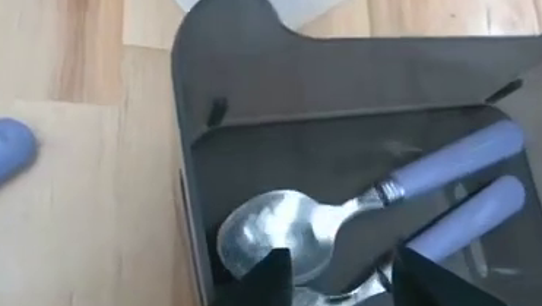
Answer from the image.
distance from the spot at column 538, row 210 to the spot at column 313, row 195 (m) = 0.122
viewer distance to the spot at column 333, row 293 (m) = 0.183
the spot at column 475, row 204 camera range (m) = 0.211
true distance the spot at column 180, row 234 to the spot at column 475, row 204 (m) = 0.132
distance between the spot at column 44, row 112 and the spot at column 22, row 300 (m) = 0.067
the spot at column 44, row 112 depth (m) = 0.179
